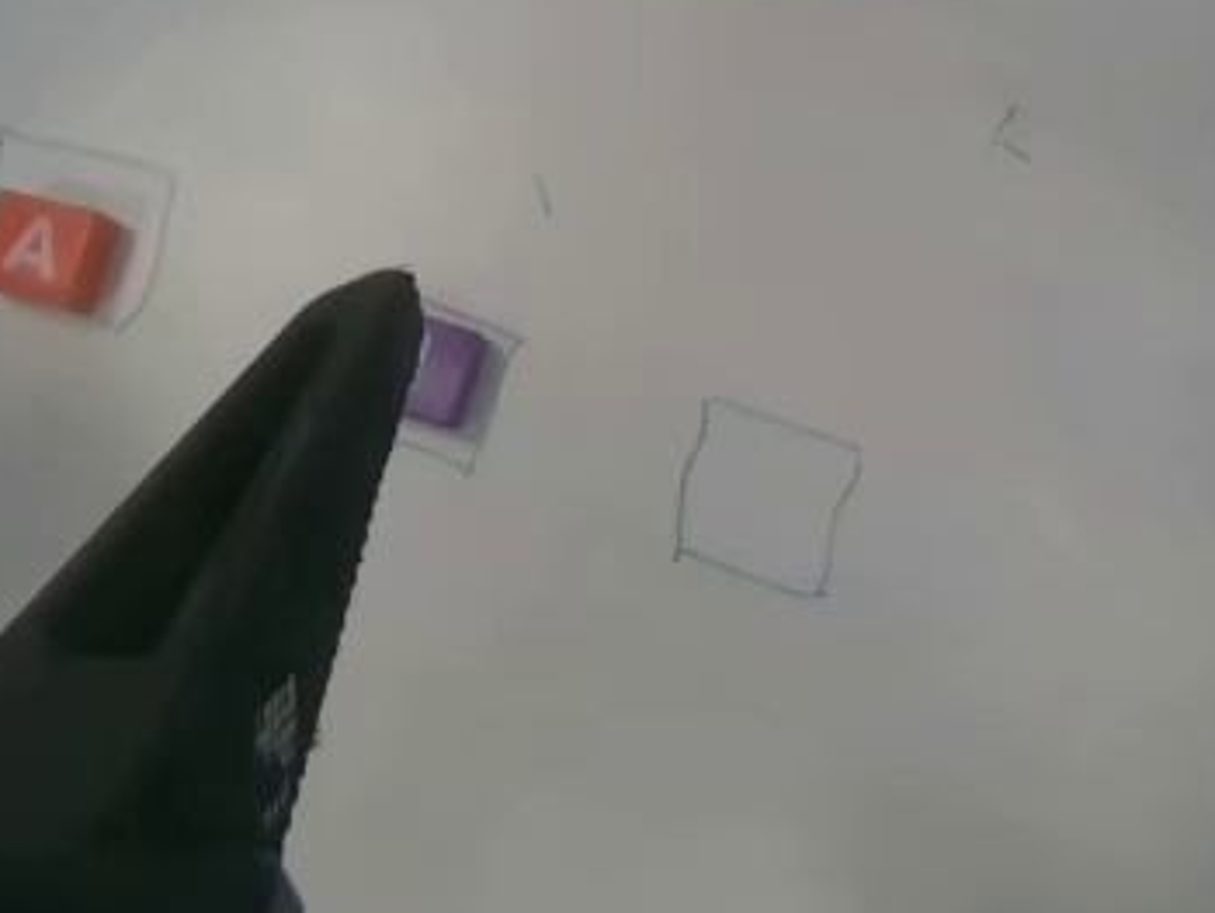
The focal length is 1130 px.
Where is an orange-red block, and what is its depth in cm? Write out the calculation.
Location: (46, 237)
Opposite edges: (33, 299), (60, 202)
Size in the image = sqrt((60 - 33)^2 + (299 - 202)^2) = 101 px
Physical size ≈ 2.9 cm
Depth = focal length * physical size / size in the image = 1130 * 2.9 / 101 = 32.4 cm
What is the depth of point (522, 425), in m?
0.339
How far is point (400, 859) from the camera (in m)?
0.321
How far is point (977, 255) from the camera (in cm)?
35.2
